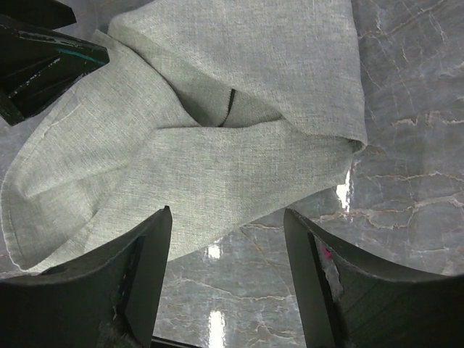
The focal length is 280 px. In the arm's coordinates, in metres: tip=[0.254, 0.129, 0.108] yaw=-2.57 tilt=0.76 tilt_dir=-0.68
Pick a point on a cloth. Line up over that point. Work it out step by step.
Cloth: pixel (221, 115)
Spot straight below the gripper: (249, 193)
Error right in the image ≈ -0.034 m
Error up in the image ≈ 0.056 m
Image right, in the arm's axes = (cos(yaw), sin(yaw)) = (cos(-2.57), sin(-2.57)) = (-0.841, -0.541)
Image up, in the arm's axes = (-sin(yaw), cos(yaw)) = (0.541, -0.841)
Move = error right × image right + error up × image up = -0.034 × (-0.841, -0.541) + 0.056 × (0.541, -0.841) = (0.059, -0.029) m
Target = tip + move = (0.254, 0.129) + (0.059, -0.029) = (0.313, 0.100) m
Distance to move = √(0.059² + (-0.029)²) = 0.066 m
Lined up already (within 0.02 m)? 0.066 ≥ 0.02, so no
